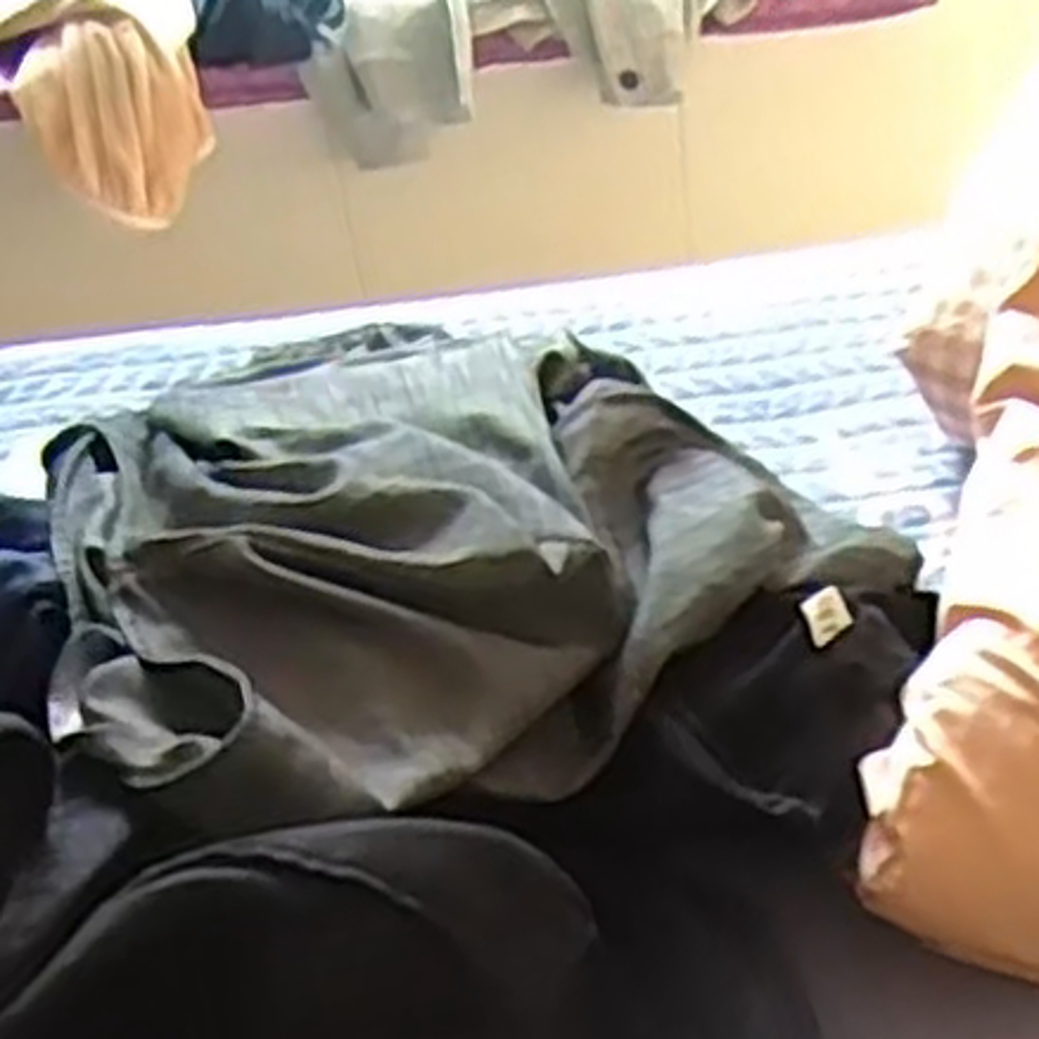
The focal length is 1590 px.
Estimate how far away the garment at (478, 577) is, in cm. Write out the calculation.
Edges: (54, 665), (918, 566)
True size ≈ 41.0 cm
Apparent size = √((918 − 54)² + (665 − 566)²) = 870 px
Distance = focal length × true size ÷ apparent size = 1590 × 41.0 ÷ 870 = 74.9 cm
